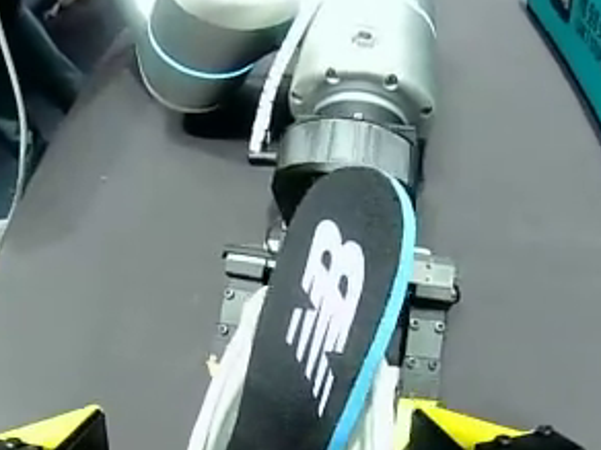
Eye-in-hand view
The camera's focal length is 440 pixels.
Which is farther from the spot the photo was taken from, pixel (147, 272) or pixel (398, 19)?
Answer:
Pixel (147, 272)
Need depth of pixel (589, 231) from the camera.
Answer:
10.9 inches
Find the depth of pixel (58, 3).
Answer:
136.0 inches
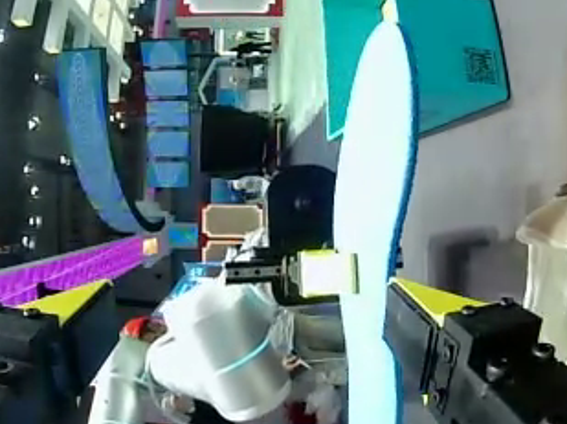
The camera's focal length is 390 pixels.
Which is farther from the spot the photo was taken from, pixel (441, 6) or pixel (566, 314)?
Answer:
Pixel (441, 6)
Need depth of pixel (266, 123) from the camera.
Answer:
288.0 inches
Find the depth of pixel (11, 292).
Answer:
247.3 inches
